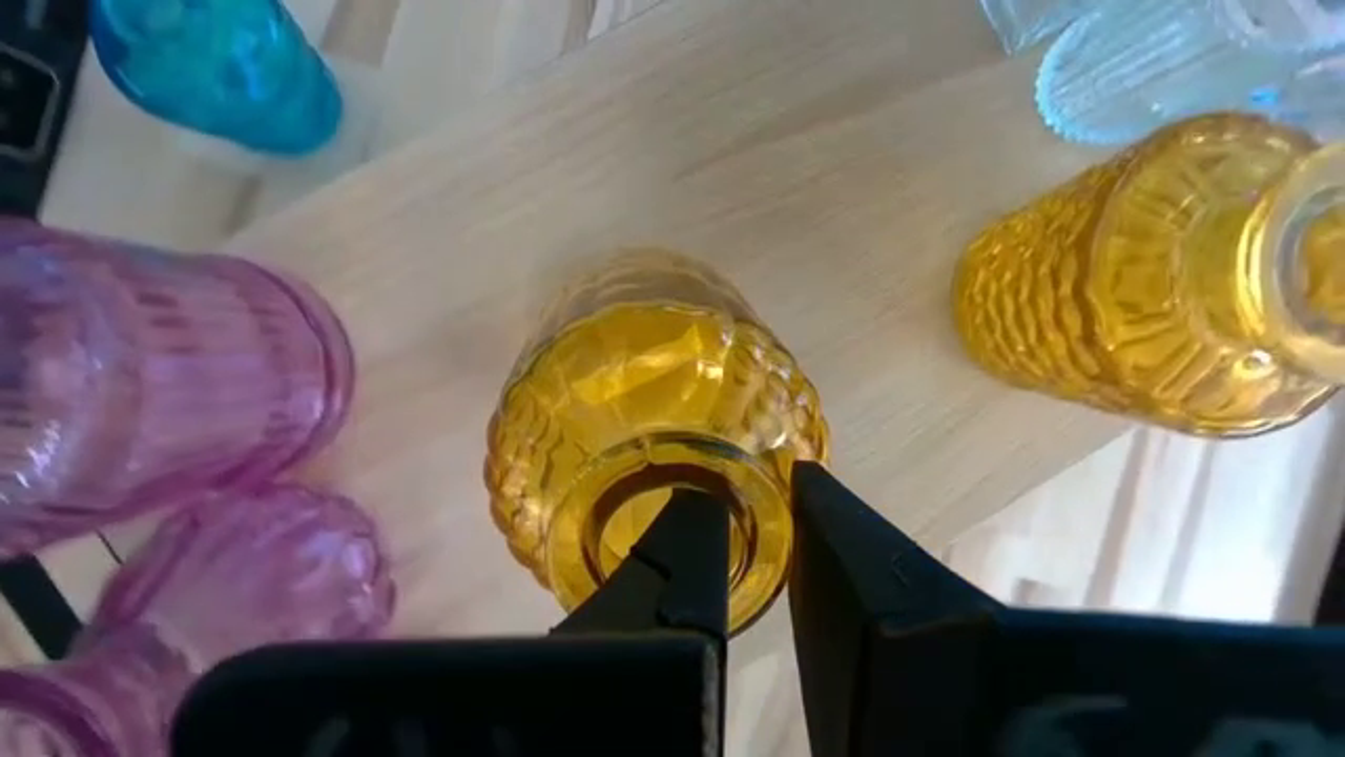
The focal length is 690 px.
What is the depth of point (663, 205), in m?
0.213
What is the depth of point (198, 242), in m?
0.337
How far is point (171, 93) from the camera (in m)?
0.260
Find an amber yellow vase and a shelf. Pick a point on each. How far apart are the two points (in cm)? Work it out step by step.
Amber yellow vase: at (652, 421), depth ≈ 10.1 cm
Shelf: at (883, 274), depth ≈ 22.0 cm
Difference across the image ≈ 7.9 cm
Depth difference = 22.0 − 10.1 = 11.9 cm
Distance = √(difference across the image² + depth difference²) = √(7.9² + 11.9²) = 14.3 cm
